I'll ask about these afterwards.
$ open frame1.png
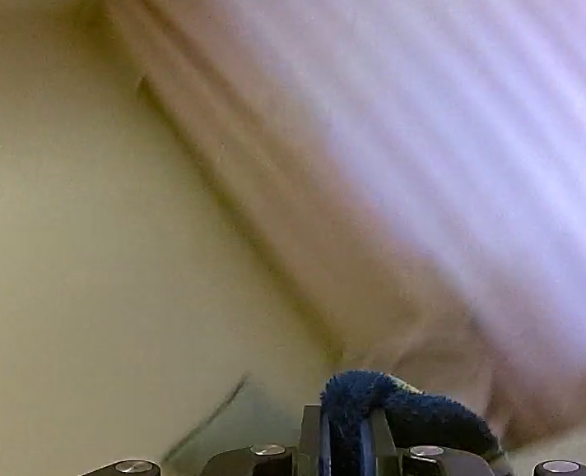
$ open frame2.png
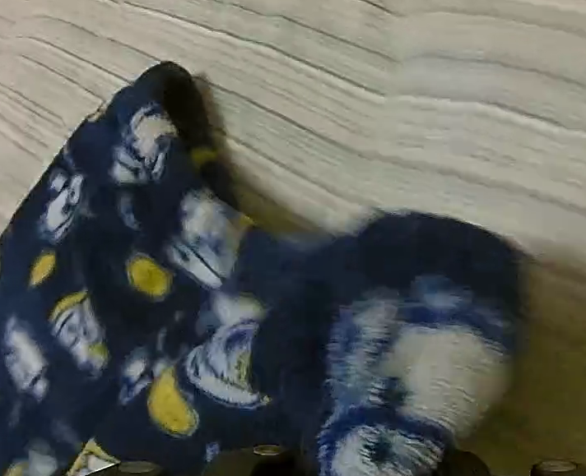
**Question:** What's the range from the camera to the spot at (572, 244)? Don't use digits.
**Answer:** Eighteen centimetres.

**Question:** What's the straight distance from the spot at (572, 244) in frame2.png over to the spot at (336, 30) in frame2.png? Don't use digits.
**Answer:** Fifteen centimetres.

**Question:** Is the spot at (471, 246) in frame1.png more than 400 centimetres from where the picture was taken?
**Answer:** Nope.

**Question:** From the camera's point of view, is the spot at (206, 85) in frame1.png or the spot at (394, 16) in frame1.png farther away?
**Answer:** The spot at (206, 85) in frame1.png.

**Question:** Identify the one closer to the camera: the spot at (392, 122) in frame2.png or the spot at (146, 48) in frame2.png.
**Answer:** The spot at (392, 122) in frame2.png.

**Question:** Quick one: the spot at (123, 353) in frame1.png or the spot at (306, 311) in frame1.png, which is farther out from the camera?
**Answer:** The spot at (306, 311) in frame1.png.

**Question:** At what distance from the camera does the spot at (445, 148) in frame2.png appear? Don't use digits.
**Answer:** Twenty-two centimetres.

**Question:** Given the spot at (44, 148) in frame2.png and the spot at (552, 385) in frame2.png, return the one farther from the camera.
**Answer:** The spot at (44, 148) in frame2.png.

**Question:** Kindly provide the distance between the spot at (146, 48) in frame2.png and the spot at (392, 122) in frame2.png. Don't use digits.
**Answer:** Nineteen centimetres.

